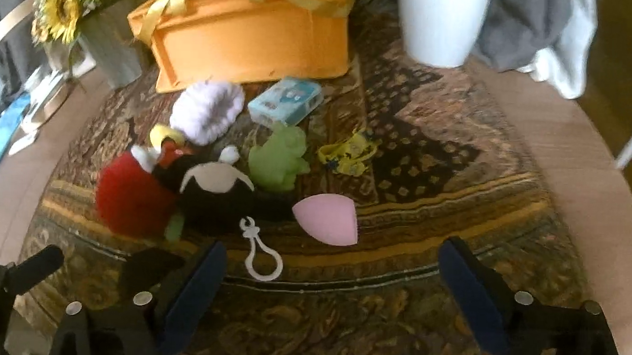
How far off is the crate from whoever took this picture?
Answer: 302 millimeters.
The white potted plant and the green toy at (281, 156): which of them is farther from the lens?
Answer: The white potted plant.
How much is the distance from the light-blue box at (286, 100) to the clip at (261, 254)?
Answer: 163 millimeters.
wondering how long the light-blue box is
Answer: 80 millimeters.
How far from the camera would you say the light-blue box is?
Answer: 292 millimeters.
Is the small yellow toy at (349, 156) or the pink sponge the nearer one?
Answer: The pink sponge.
